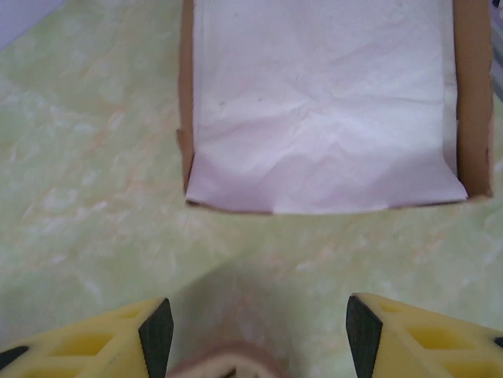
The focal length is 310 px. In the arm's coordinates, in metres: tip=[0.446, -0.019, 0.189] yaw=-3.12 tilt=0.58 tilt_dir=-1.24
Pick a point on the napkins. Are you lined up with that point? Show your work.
Napkins: pixel (322, 102)
Going straight down, the gripper lands at: (298, 254)
Offset right in the picture: about 0.026 m
Offset up in the picture: about 0.122 m
Picture right, in the arm's axes = (cos(yaw), sin(yaw)) = (cos(-3.12), sin(-3.12)) = (-1.000, -0.022)
Picture up, in the arm's axes = (-sin(yaw), cos(yaw)) = (0.022, -1.000)
Move = offset right * picture right + offset up * picture up = 0.026 * (-1.000, -0.022) + 0.122 * (0.022, -1.000) = (-0.023, -0.123) m
New position = tip + move = (0.446, -0.019) + (-0.023, -0.123) = (0.423, -0.142) m
Length of the move = sqrt((-0.023)^2 + (-0.123)^2) = 0.125 m
Lined up (within 0.02 m)? 0.125 >= 0.02, so no
